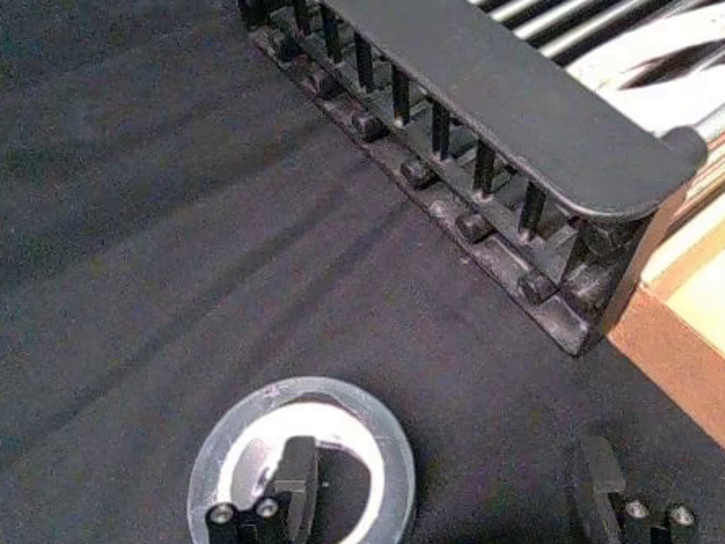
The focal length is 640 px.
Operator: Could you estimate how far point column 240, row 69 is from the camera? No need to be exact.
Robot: Looks like 30 cm.
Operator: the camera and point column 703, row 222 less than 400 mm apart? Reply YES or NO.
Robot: YES.
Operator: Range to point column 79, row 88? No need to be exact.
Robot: It's about 30 cm away.
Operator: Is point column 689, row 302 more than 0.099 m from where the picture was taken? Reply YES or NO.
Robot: YES.
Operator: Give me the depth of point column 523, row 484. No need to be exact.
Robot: Maybe 19 cm.
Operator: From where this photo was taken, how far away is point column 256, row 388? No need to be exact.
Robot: I'd estimate 21 cm.
